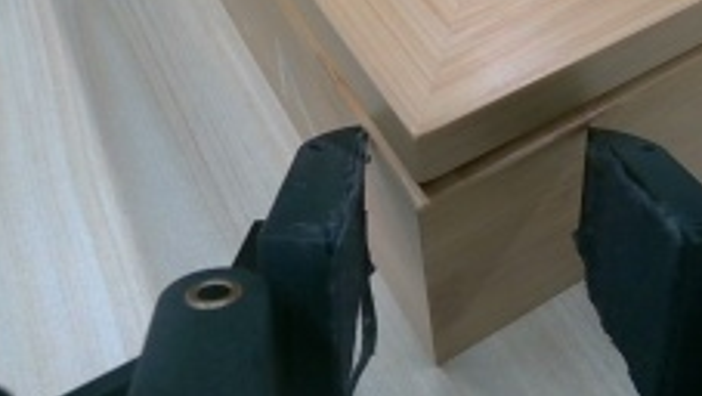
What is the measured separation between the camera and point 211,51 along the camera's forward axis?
0.726ft

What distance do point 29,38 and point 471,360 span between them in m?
0.184

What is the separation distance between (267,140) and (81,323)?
0.067 m

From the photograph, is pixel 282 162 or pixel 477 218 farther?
pixel 282 162

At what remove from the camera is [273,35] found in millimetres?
148

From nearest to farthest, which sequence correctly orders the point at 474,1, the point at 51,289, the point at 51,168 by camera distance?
the point at 474,1, the point at 51,289, the point at 51,168

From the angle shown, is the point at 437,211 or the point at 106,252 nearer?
the point at 437,211

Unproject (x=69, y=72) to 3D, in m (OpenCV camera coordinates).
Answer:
(-0.091, -0.041, 0.225)

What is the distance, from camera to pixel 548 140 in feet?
0.275

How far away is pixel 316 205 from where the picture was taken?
0.074 metres

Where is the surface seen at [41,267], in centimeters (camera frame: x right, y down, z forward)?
(-8.1, 1.8, 18.9)

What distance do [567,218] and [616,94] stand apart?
0.033 meters

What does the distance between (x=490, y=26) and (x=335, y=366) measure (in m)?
0.048

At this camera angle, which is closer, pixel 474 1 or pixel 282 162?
pixel 474 1

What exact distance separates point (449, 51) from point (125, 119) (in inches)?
5.84

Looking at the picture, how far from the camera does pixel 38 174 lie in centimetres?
20.6

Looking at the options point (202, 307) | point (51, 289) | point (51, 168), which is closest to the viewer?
point (202, 307)

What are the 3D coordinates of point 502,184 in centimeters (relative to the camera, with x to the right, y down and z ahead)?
(2.0, -0.2, 8.7)

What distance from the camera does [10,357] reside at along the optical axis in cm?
17.6

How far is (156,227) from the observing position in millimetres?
190

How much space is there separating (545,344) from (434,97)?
9.4 cm

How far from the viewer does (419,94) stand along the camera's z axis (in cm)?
8.5

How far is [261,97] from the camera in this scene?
20.8 centimetres
